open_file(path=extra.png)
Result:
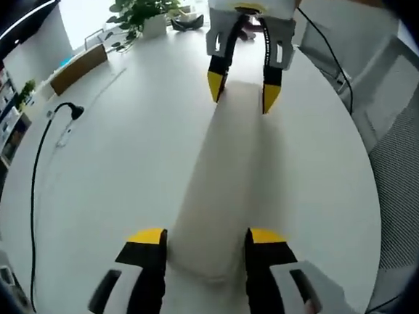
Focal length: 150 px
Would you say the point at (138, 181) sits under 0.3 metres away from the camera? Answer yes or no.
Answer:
Yes
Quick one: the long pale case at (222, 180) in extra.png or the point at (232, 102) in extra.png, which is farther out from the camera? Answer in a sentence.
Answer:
The point at (232, 102) in extra.png is farther.
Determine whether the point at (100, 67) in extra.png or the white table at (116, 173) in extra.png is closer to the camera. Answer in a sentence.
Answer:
It's the white table at (116, 173) in extra.png.
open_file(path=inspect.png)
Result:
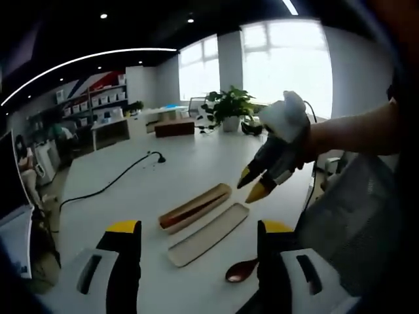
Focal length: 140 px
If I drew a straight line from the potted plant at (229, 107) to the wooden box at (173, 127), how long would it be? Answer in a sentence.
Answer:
My estimate is 0.442 metres.
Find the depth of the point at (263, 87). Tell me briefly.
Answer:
Looks like 2.193 metres.
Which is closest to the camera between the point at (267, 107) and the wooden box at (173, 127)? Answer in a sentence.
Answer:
The point at (267, 107) is closest.
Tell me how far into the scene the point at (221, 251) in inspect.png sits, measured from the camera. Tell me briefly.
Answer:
Roughly 0.250 metres from the viewpoint.
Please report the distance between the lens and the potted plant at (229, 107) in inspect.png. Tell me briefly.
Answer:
Roughly 0.980 metres.
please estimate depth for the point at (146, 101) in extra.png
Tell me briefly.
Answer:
Close to 0.240 metres.
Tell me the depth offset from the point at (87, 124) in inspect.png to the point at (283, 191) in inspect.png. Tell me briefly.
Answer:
Just about -3.450 metres.
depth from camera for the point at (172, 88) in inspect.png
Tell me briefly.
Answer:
About 4.594 metres.
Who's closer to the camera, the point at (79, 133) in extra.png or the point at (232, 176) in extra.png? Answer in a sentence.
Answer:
That would be the point at (232, 176) in extra.png.
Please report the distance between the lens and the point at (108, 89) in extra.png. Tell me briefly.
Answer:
Looks like 0.296 metres.
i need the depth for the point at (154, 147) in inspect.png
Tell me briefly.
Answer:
0.832 metres or so.
